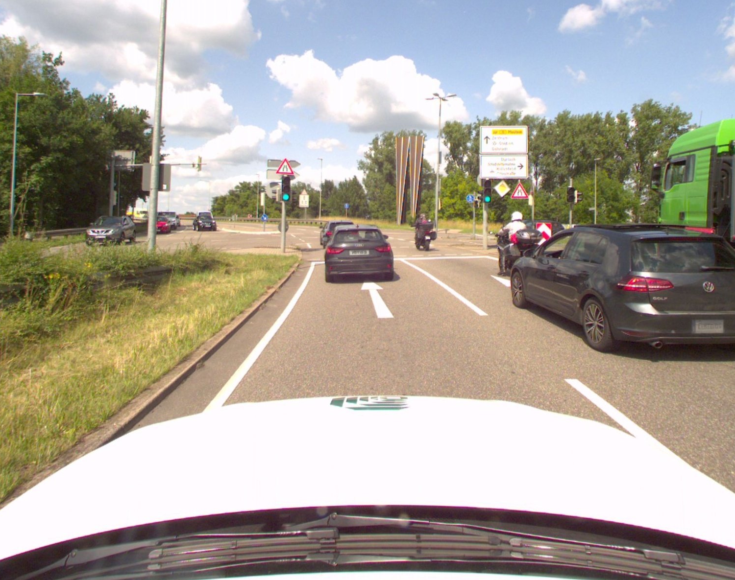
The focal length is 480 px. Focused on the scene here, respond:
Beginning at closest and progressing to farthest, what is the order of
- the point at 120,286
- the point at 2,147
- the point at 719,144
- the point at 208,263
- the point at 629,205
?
the point at 120,286
the point at 719,144
the point at 208,263
the point at 2,147
the point at 629,205

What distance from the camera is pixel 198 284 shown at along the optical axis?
966 centimetres

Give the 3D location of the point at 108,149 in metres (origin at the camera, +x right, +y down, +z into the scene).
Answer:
(-21.79, -11.64, 38.26)

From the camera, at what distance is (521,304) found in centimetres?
820

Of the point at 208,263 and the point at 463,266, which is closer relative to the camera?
the point at 208,263

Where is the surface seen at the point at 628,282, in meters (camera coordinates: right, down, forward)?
(2.76, -0.09, 5.12)

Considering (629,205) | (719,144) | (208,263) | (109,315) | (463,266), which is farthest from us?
(629,205)

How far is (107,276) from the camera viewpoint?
774 centimetres

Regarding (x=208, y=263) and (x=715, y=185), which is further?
(x=208, y=263)

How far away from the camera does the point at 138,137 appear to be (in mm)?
42111

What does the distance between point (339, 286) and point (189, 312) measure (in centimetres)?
435

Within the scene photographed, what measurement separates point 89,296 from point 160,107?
16.9 feet

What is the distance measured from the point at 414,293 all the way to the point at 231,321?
159 inches

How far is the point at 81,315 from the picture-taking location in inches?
246

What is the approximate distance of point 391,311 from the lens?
804 cm

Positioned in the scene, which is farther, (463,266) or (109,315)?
(463,266)

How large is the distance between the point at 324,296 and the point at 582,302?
205 inches

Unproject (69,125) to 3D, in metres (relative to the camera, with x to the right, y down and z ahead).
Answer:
(-19.41, -10.56, 29.44)

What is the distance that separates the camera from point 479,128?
21920 millimetres

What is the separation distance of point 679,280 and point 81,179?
39.7 meters

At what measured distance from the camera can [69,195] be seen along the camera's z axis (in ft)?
134

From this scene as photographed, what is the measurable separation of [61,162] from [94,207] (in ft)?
48.1

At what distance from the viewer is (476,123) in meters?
21.8
